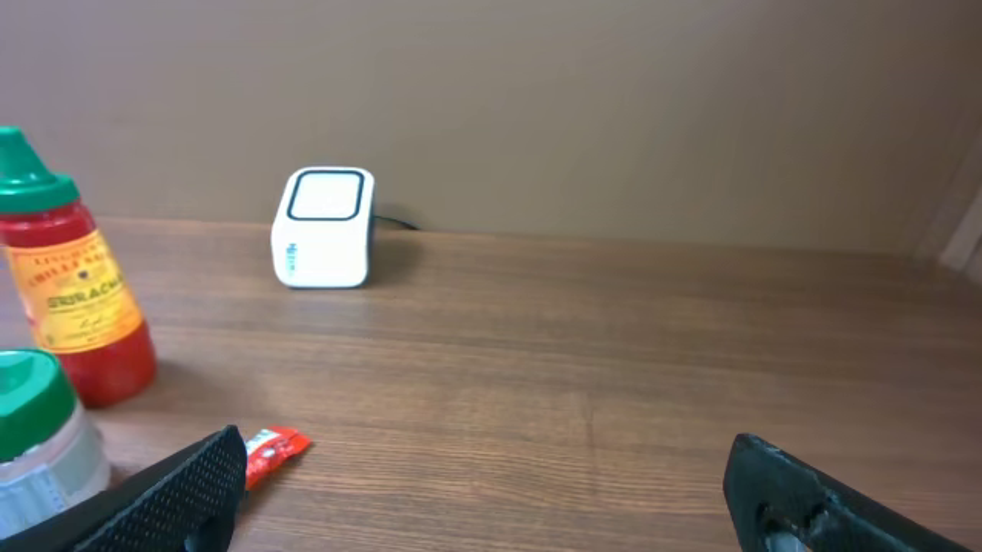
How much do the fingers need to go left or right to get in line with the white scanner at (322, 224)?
left 16.0 cm
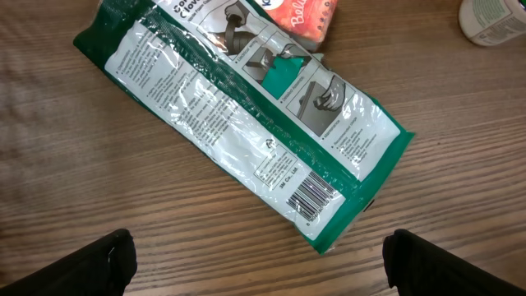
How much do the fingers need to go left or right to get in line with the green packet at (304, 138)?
right 3.5 cm
